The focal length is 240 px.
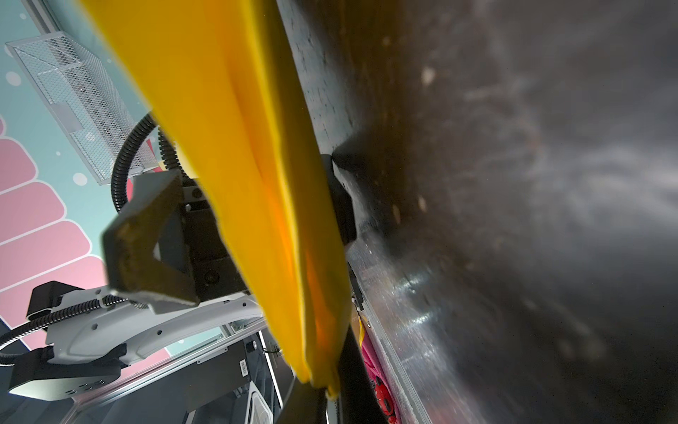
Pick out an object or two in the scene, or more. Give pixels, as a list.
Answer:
- sheet [256,184]

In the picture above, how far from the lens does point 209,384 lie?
2.891 feet

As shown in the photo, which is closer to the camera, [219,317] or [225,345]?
[219,317]

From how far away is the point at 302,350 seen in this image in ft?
0.240

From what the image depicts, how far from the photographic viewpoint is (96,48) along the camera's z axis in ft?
1.845

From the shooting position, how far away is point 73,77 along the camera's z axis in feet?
1.783

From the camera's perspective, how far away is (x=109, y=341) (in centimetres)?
25.4

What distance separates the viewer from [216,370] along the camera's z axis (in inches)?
35.57

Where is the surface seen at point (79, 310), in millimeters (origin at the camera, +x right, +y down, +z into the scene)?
(-273, 109, 255)

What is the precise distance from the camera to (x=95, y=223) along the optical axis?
645mm

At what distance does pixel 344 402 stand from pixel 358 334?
2.397ft

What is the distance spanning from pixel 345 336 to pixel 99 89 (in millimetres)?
809

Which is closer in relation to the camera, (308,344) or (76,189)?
(308,344)

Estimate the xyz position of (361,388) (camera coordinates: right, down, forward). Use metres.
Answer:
(0.008, 0.046, 0.062)

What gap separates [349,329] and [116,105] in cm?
79.0

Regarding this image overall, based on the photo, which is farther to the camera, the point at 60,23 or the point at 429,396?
the point at 60,23

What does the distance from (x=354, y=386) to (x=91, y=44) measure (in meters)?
0.857

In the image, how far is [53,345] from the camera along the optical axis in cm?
24.0
